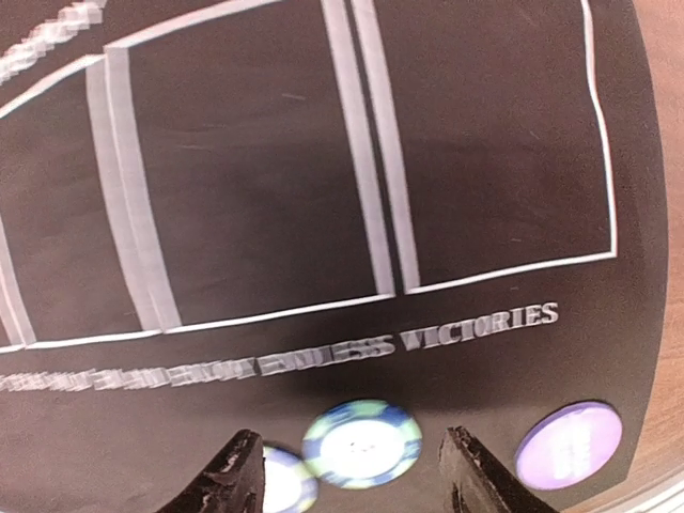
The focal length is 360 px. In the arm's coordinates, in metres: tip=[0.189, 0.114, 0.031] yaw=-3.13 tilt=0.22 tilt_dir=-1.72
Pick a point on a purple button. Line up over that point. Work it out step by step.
Purple button: pixel (575, 440)
Going straight down, the gripper lands at: (350, 409)
Offset right in the image ≈ 0.089 m
Offset up in the image ≈ -0.024 m
Image right, in the arm's axes = (cos(yaw), sin(yaw)) = (cos(-3.13), sin(-3.13)) = (-1.000, -0.012)
Image up, in the arm's axes = (-sin(yaw), cos(yaw)) = (0.012, -1.000)
Move = offset right · image right + offset up · image up = 0.089 · (-1.000, -0.012) + (-0.024) · (0.012, -1.000) = (-0.089, 0.023) m
Goal = tip + move = (0.189, 0.114) + (-0.089, 0.023) = (0.100, 0.137) m
Distance to move = √((-0.089)² + 0.023²) = 0.092 m
Lined up before the move (within 0.02 m)? 0.092 ≥ 0.02, so no
